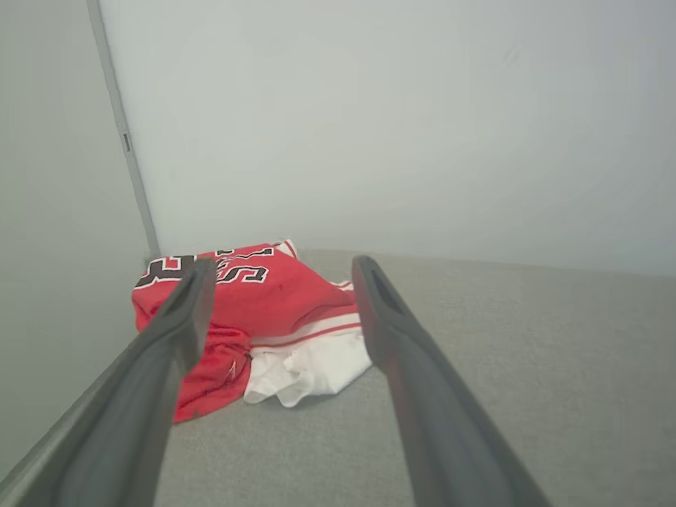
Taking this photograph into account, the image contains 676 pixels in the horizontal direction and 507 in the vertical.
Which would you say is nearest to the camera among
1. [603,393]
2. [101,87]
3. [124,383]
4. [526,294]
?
[124,383]

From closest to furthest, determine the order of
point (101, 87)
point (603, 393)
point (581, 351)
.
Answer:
point (603, 393), point (581, 351), point (101, 87)

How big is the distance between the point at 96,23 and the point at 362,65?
51.1 cm

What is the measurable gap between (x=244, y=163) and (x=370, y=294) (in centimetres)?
64.0

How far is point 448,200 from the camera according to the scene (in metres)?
0.62

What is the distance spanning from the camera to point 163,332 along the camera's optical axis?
0.236 ft

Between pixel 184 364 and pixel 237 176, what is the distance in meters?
0.66

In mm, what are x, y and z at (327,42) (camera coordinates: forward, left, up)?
(545, 17, 341)

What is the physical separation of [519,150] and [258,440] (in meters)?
0.55

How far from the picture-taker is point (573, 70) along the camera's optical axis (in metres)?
0.50

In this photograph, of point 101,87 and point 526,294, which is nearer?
point 526,294

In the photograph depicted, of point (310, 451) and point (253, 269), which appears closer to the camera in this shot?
point (310, 451)

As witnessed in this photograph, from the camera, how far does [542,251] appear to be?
0.63m

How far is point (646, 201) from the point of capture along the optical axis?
0.56 m

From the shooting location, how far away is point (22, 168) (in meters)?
0.49

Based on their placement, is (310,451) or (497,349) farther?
(497,349)

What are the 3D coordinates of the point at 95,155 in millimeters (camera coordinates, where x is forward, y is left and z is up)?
(618, 479, 195)

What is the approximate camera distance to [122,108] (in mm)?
661

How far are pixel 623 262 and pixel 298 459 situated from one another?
635 millimetres

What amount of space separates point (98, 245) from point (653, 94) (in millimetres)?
969

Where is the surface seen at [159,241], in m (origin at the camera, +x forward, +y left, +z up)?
(0.813, 0.446, 0.028)

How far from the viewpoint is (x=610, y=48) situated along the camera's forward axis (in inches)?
19.07

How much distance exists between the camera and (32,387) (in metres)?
0.56
